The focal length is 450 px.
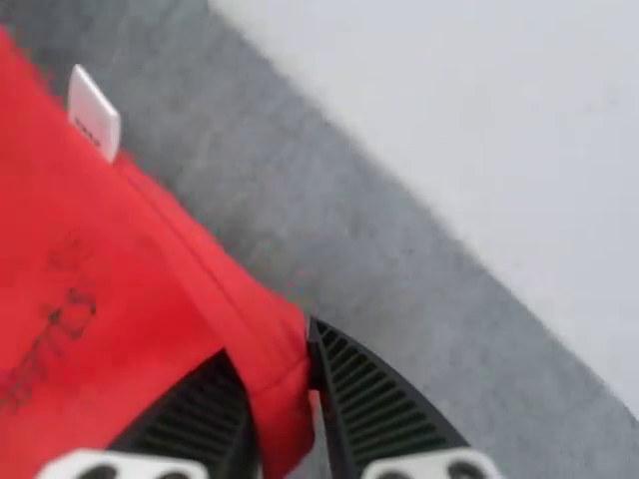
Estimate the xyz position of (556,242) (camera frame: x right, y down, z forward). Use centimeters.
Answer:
(15.4, 0.2, 30.6)

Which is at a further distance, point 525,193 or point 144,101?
point 525,193

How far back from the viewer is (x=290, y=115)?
0.904ft

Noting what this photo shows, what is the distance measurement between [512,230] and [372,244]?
0.105 metres

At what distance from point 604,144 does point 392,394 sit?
22.6 cm

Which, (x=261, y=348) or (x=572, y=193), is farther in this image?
(x=572, y=193)

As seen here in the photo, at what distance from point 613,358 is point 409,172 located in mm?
223

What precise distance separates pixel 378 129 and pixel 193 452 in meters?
0.253

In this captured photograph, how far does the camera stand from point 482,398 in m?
0.307

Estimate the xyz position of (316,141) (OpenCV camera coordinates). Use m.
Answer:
(-0.008, -0.062, 0.282)

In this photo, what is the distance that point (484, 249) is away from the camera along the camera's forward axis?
13.17 inches

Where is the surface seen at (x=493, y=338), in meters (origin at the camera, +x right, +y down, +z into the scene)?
(0.120, 0.072, 0.329)

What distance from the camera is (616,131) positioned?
9.60 inches

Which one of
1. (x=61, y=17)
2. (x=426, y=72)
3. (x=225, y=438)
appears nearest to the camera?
(x=225, y=438)

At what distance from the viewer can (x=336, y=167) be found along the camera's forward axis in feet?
0.937

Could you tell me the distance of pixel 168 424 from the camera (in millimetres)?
85

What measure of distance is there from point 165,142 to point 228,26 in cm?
9.1

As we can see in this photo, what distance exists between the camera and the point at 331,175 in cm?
28.1

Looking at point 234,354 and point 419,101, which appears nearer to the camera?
point 234,354

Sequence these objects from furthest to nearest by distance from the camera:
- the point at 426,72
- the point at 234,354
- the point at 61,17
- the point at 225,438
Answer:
the point at 426,72, the point at 61,17, the point at 234,354, the point at 225,438

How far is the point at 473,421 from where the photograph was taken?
0.297 m

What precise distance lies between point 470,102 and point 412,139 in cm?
4.6

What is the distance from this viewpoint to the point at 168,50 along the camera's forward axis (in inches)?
9.40
